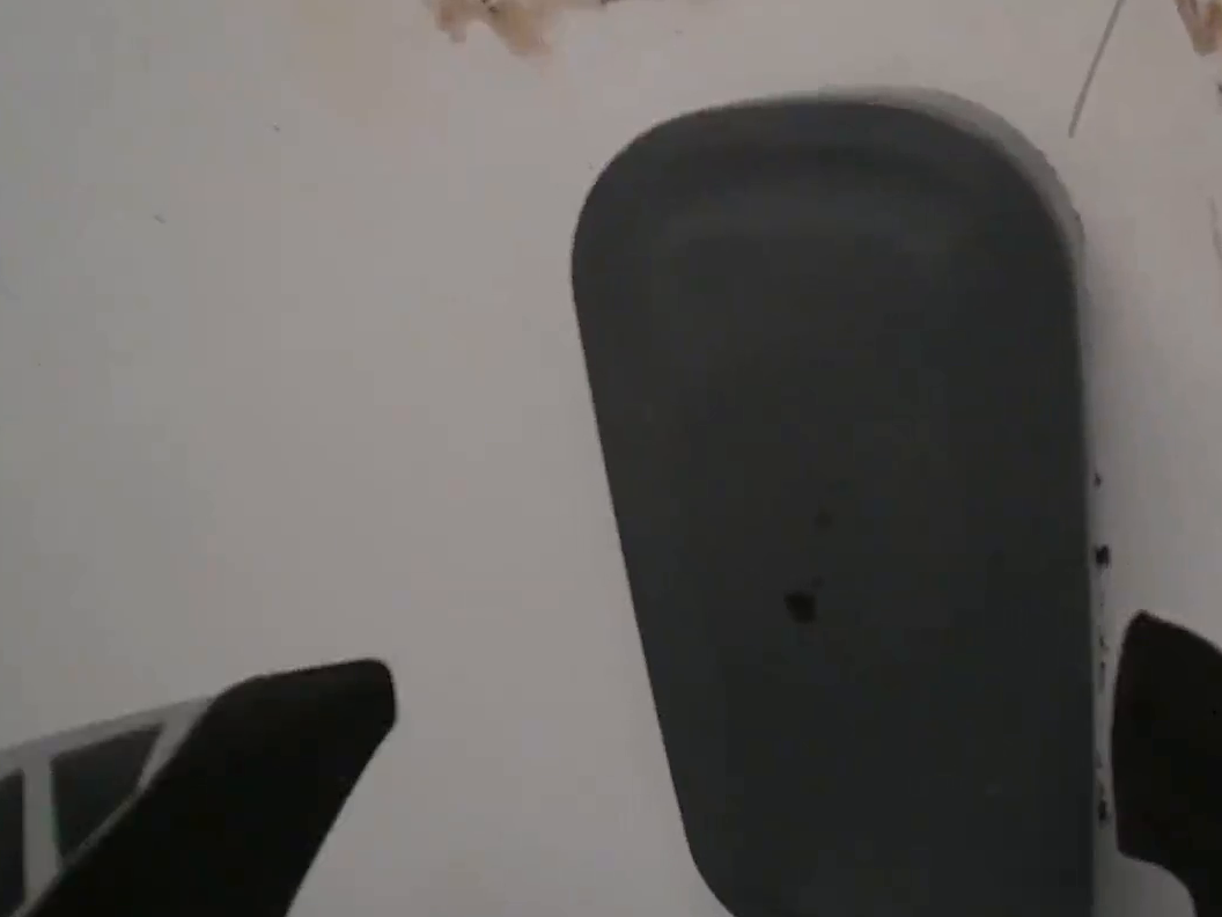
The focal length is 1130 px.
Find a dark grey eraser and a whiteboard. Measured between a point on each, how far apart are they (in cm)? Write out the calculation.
Dark grey eraser: pixel (843, 541), depth ≈ 13.1 cm
Whiteboard: pixel (82, 219), depth ≈ 19.4 cm
Offset across the image ≈ 13.9 cm
Depth offset = 19.4 - 13.1 = 6.3 cm
Distance = sqrt(offset across the image^2 + depth offset^2) = sqrt(13.9^2 + 6.3^2) = 15.3 cm
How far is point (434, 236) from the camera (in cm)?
16.5
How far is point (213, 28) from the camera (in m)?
0.17
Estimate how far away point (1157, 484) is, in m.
0.14
